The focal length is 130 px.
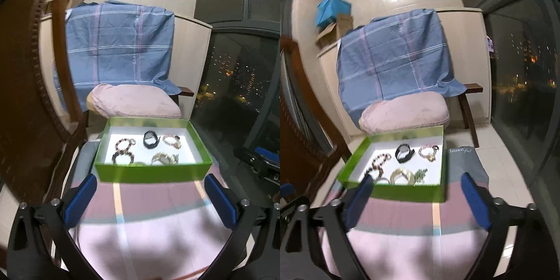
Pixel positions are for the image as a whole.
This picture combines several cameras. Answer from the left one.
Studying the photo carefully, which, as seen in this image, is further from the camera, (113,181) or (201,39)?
(201,39)

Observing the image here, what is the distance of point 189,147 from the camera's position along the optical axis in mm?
412

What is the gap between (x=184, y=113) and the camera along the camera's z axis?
1.29m

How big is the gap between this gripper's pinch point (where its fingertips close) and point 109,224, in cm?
18.3

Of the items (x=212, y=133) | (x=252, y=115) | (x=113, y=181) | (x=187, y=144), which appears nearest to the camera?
(x=113, y=181)

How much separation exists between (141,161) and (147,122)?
0.441 feet

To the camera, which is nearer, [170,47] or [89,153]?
[89,153]

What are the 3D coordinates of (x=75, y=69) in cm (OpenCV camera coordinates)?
(-47.7, -50.8, 78.1)

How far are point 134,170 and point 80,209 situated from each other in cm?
19.7

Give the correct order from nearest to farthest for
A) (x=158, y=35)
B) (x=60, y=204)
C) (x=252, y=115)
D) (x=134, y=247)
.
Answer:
(x=60, y=204) < (x=134, y=247) < (x=252, y=115) < (x=158, y=35)

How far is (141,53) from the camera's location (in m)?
0.87

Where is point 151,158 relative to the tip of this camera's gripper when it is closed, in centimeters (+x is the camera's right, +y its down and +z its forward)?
(2.5, 2.1, 25.4)

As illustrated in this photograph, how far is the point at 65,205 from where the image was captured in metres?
0.07

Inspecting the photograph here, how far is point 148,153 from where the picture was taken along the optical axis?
0.40 metres

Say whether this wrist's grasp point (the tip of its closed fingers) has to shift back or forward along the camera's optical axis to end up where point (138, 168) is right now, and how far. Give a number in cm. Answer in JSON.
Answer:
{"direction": "forward", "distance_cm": 14.1}

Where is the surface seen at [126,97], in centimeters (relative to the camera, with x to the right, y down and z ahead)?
(-5.9, -18.0, 54.2)

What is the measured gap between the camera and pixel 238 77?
66.0cm

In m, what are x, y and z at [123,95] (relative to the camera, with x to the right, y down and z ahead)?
(-0.074, -0.197, 0.562)

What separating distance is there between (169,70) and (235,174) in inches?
38.24

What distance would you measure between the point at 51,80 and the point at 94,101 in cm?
85.1

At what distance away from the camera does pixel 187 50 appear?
34.76 inches

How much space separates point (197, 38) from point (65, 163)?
4.140ft

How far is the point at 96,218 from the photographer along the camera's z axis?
0.757ft

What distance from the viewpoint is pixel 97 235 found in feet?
0.66

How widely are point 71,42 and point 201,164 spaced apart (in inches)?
43.37

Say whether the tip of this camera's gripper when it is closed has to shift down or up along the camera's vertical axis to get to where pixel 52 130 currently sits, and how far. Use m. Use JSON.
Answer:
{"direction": "up", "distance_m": 0.050}

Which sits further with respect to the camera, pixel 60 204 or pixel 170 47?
pixel 170 47
